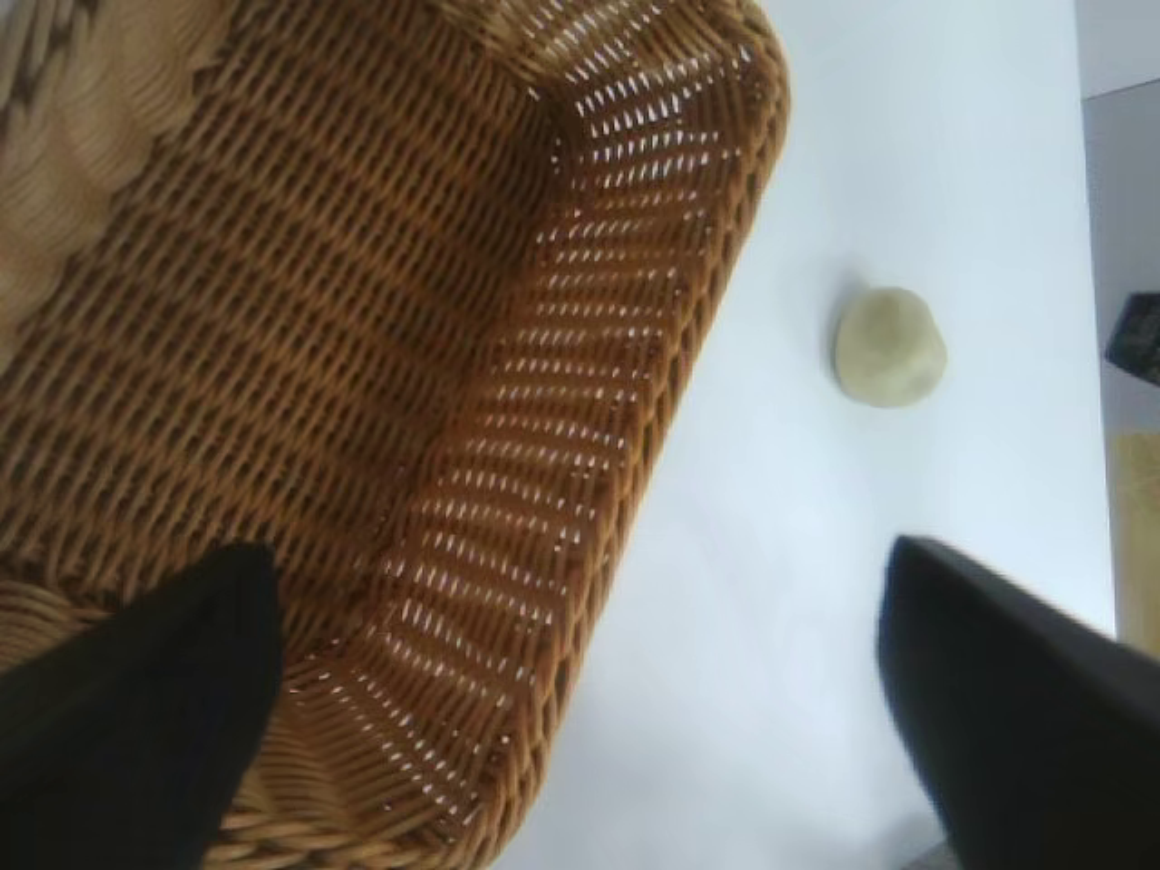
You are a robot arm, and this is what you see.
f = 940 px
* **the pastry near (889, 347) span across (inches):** 2
